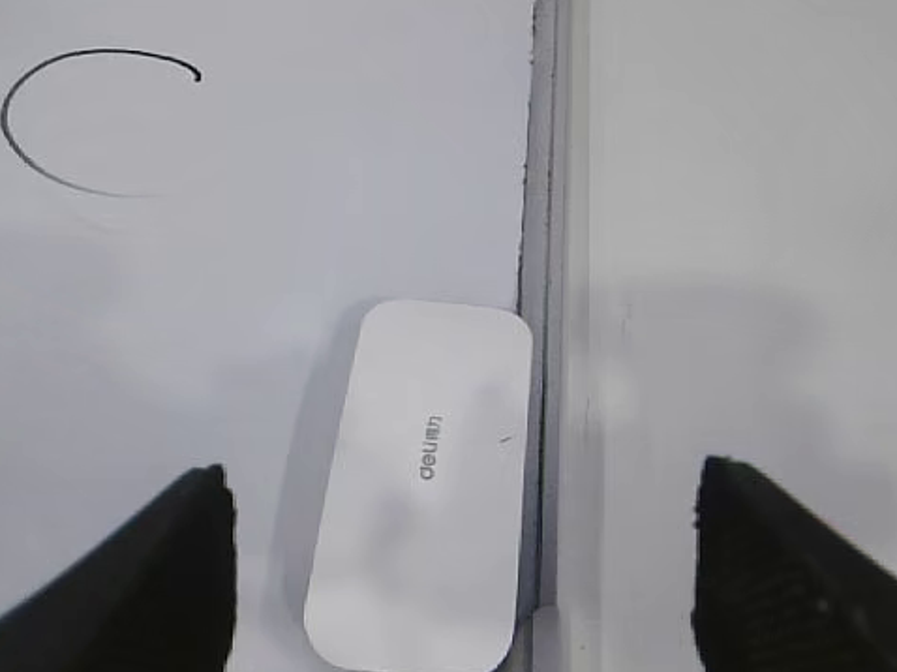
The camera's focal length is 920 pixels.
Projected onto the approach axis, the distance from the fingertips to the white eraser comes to 13.7 centimetres.
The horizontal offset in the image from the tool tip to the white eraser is 0.9 centimetres to the left.
